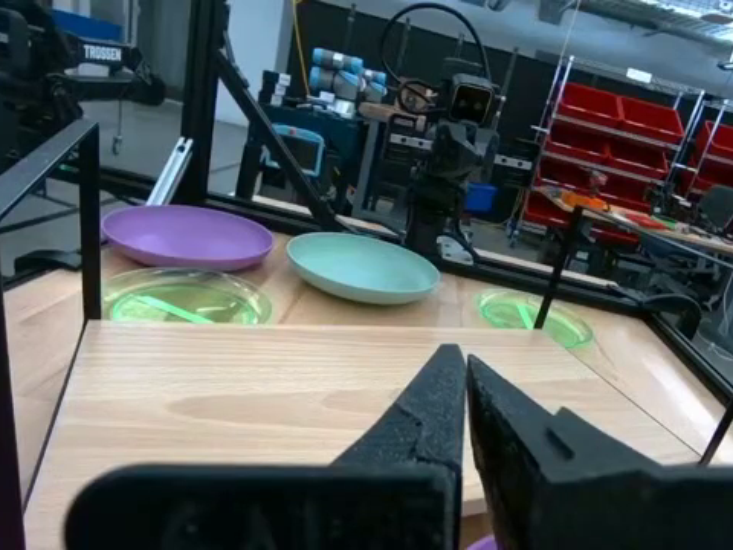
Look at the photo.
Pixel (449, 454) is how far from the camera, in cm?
6.1 cm
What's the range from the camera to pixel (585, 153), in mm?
3539 mm
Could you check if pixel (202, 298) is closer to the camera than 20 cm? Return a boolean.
False
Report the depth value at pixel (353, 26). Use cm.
376.6 cm
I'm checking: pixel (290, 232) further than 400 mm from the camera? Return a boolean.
True
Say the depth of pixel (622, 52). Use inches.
154.3 in
